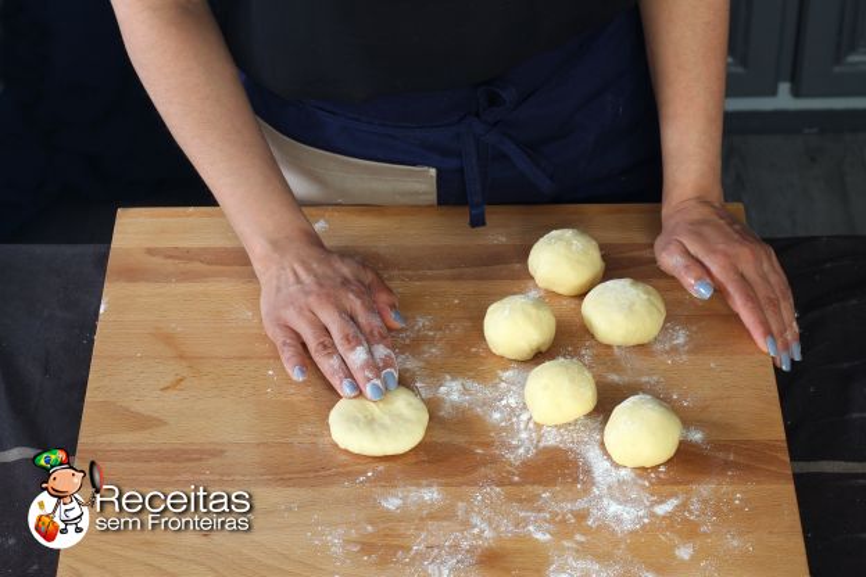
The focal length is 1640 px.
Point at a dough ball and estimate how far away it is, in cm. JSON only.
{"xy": [379, 423], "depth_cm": 148.6}
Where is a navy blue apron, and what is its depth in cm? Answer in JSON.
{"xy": [507, 125], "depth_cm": 170.5}
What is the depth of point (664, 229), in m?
1.679
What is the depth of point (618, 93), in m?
1.769
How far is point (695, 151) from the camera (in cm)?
169.8
